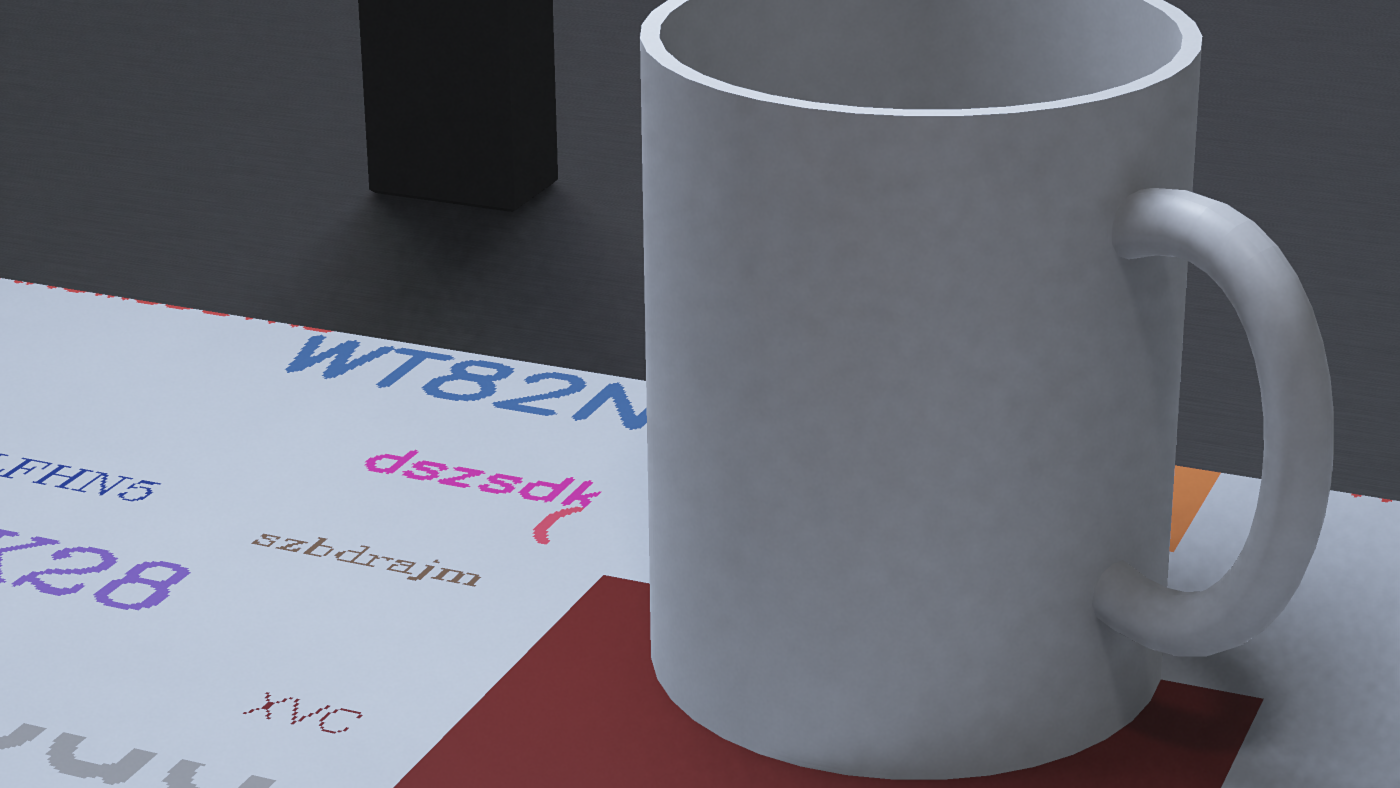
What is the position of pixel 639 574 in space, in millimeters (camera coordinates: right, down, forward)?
(-11, 33, 511)

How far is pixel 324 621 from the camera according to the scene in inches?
19.50

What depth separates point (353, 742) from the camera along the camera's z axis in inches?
17.99

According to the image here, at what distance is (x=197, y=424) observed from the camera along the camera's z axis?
57.4 cm

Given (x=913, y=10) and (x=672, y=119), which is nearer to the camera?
(x=672, y=119)

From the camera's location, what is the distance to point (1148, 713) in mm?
463

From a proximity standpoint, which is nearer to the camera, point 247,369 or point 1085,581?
point 1085,581

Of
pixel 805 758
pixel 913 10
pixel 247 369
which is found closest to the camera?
pixel 805 758

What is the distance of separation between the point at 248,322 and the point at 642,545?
14.3 centimetres

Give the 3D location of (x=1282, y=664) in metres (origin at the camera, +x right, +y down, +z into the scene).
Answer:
(0.098, 0.046, 0.478)

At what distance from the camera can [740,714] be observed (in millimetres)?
453

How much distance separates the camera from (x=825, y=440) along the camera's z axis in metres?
0.425

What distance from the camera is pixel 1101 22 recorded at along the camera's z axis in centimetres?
46.7

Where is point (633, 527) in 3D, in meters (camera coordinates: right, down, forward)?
(-0.012, 0.025, 0.528)

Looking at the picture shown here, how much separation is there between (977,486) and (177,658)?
0.147 metres

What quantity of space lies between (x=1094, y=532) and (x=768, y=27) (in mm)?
104

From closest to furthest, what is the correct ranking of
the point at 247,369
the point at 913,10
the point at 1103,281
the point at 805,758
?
1. the point at 1103,281
2. the point at 805,758
3. the point at 913,10
4. the point at 247,369

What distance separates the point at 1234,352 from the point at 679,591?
179.1 cm

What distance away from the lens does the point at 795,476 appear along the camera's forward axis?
1.409 ft

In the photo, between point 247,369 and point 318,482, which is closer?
point 318,482

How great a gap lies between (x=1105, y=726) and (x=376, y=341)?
0.219m

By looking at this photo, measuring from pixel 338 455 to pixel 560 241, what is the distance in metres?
1.885

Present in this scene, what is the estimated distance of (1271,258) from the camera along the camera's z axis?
1.323 feet
